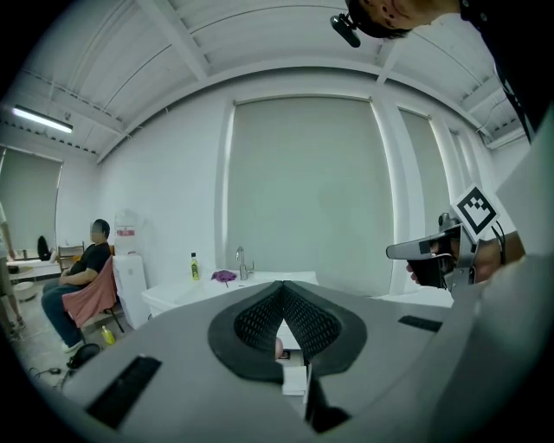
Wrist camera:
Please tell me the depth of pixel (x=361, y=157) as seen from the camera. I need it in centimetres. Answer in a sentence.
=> Seen from the camera, pixel (x=361, y=157) lies at a depth of 102.3 centimetres.
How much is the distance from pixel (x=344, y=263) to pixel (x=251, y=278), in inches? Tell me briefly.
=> Straight-line distance, pixel (x=344, y=263) to pixel (x=251, y=278): 29.8 inches.
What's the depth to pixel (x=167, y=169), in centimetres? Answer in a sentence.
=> Measured from the camera, pixel (x=167, y=169) is 108.8 centimetres away.
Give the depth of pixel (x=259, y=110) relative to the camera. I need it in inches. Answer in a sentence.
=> Pixel (x=259, y=110) is at a depth of 45.2 inches.
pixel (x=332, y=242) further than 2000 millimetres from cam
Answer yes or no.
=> no
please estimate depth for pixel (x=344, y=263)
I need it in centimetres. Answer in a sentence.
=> The depth of pixel (x=344, y=263) is 100.2 centimetres.
